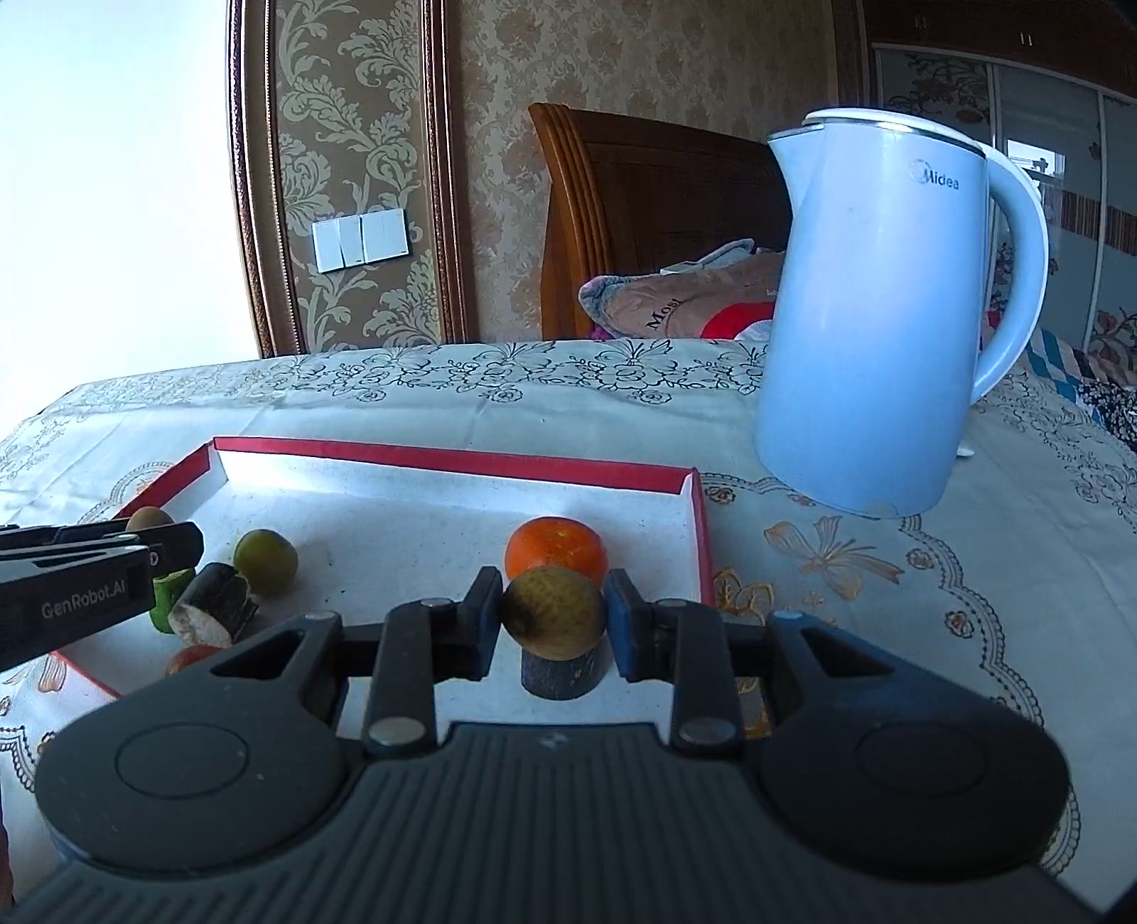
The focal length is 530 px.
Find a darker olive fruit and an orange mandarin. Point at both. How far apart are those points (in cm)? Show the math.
Darker olive fruit: pixel (553, 612), depth ≈ 12.3 cm
Orange mandarin: pixel (558, 551), depth ≈ 21.2 cm
Difference in the image plane ≈ 0.3 cm
Depth difference = 21.2 − 12.3 = 8.9 cm
Straight-line distance = √(difference in the image plane² + depth difference²) = √(0.3² + 8.9²) = 8.9 cm
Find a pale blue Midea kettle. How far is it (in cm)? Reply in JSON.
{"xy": [875, 320], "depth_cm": 23.8}
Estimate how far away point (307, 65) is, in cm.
63.3
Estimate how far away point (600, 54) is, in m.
1.038
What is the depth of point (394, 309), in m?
0.927
